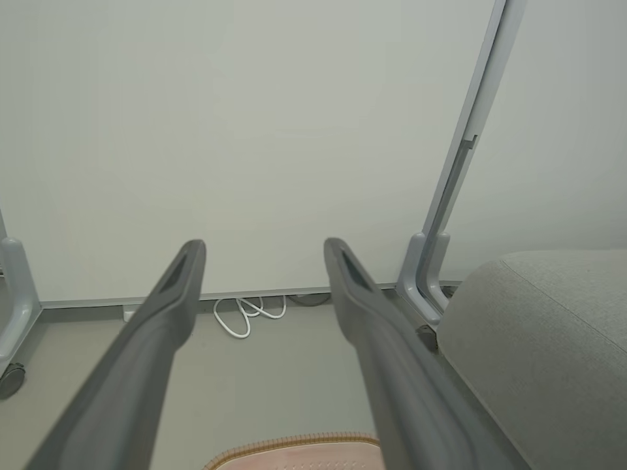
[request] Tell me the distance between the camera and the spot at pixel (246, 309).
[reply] 86.8cm
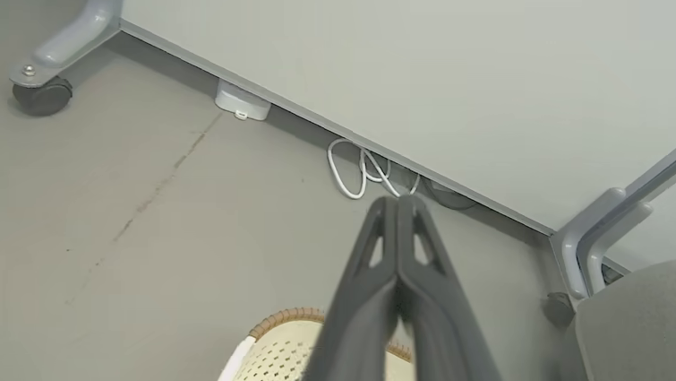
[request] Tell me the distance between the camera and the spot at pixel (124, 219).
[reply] 61.6cm
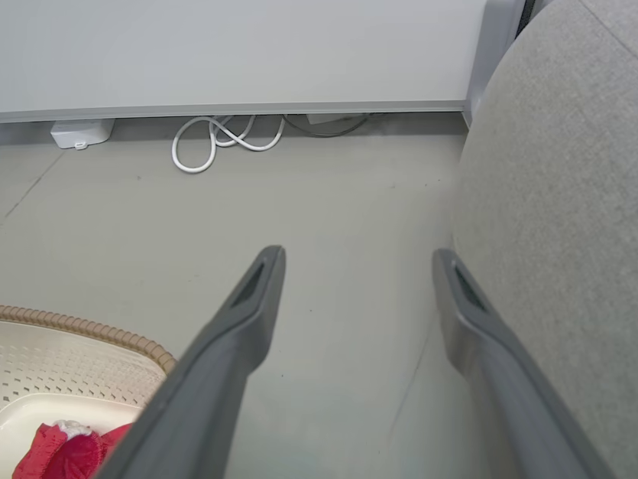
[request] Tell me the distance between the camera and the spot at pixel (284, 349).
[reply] 44.1cm
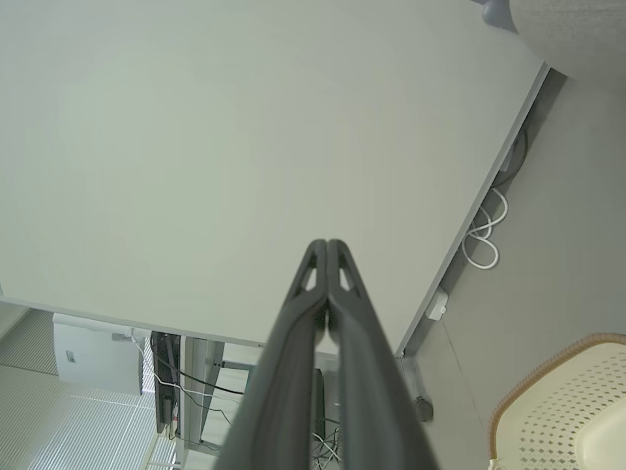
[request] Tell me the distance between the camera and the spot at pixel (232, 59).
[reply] 60.9cm
